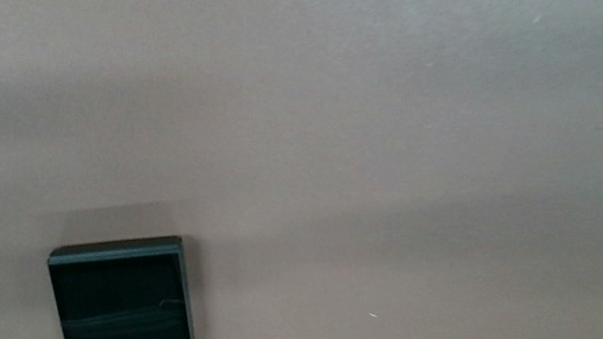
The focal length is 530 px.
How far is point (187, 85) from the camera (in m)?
0.27
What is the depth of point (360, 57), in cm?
26.7
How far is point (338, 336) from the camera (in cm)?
31.0
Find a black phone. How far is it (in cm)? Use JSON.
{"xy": [123, 307], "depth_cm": 28.4}
